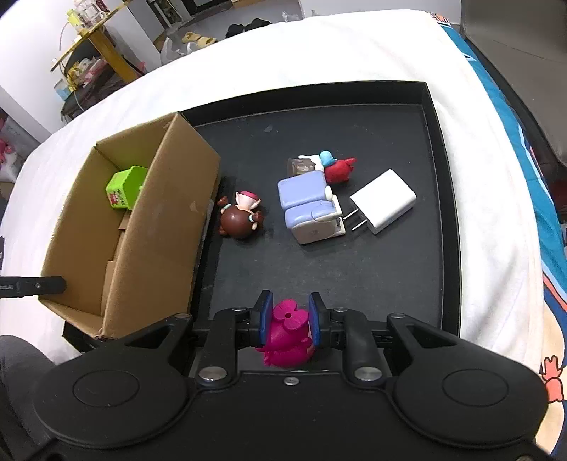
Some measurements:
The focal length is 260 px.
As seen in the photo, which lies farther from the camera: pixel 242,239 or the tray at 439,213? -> pixel 242,239
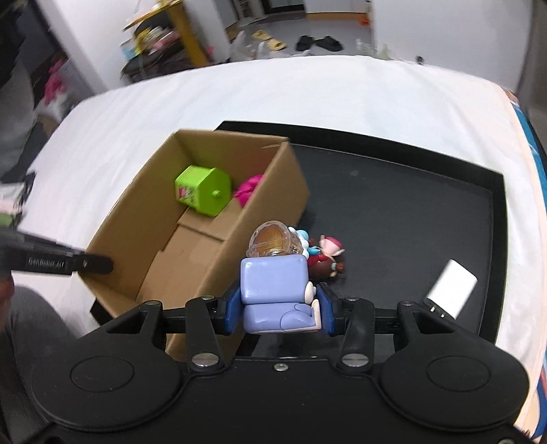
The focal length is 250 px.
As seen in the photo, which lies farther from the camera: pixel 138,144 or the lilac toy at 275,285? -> pixel 138,144
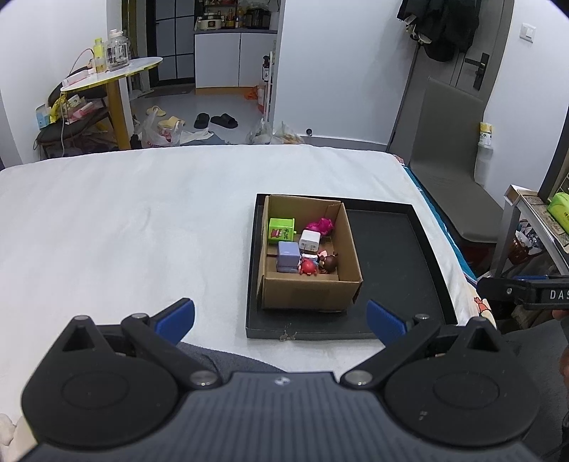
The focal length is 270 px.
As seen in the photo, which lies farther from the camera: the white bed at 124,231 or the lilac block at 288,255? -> the white bed
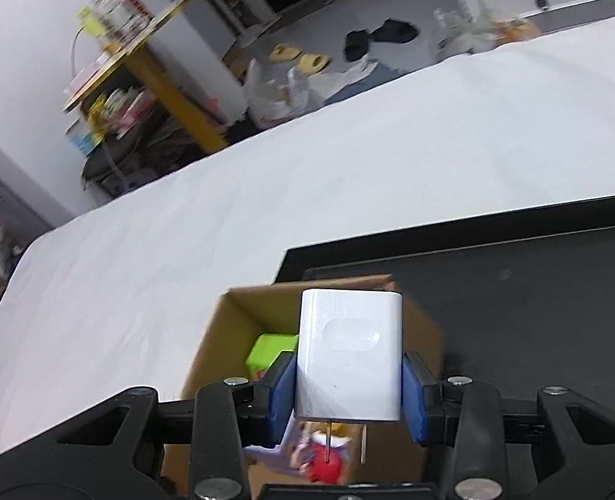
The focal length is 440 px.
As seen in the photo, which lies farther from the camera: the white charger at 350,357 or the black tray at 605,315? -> the black tray
